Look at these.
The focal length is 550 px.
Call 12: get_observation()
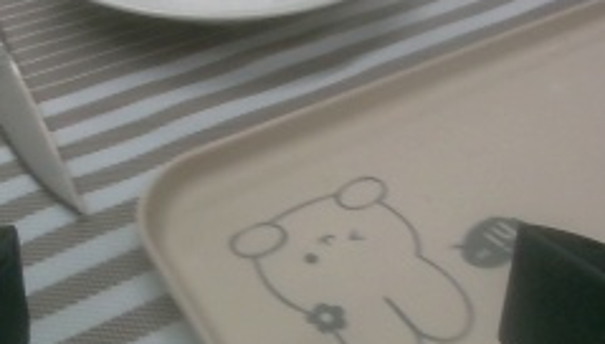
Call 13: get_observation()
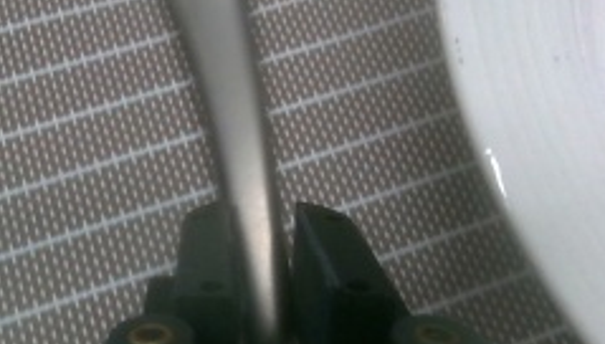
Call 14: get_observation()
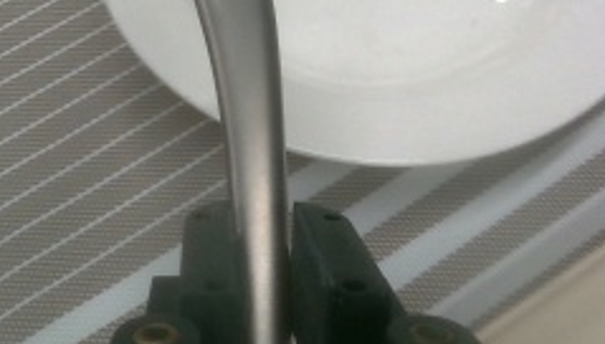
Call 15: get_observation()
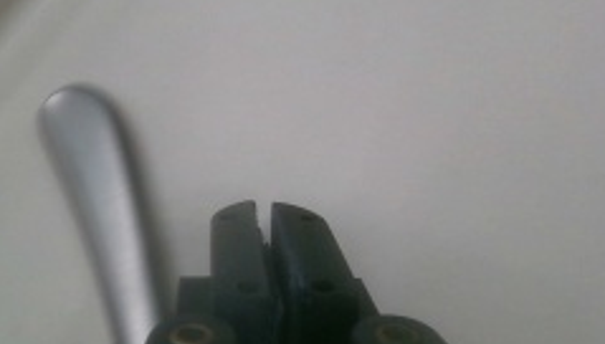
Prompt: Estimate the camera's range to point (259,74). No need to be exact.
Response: I'd estimate 13 cm.

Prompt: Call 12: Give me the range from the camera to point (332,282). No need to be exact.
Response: It's roughly 19 cm from the lens.

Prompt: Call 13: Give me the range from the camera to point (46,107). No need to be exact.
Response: About 11 cm from the camera.

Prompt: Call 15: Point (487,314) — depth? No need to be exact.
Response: About 12 cm from the camera.

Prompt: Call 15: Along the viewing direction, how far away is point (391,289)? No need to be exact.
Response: About 12 cm.

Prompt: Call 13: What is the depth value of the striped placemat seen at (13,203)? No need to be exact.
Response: About 11 cm from the camera.

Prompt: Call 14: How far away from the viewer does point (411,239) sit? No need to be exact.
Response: Somewhere near 20 cm.

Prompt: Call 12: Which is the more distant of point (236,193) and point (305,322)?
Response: Point (236,193), it's more distant.

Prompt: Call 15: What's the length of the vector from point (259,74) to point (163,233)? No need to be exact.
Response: Roughly 4 cm.

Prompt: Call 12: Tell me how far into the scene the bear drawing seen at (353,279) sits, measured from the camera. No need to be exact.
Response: Approximately 19 cm.

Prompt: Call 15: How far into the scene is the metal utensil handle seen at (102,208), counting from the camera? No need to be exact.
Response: Somewhere near 12 cm.

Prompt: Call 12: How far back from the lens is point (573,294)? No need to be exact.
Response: Close to 8 cm.

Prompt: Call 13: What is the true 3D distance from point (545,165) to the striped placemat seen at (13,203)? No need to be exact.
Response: 10 cm

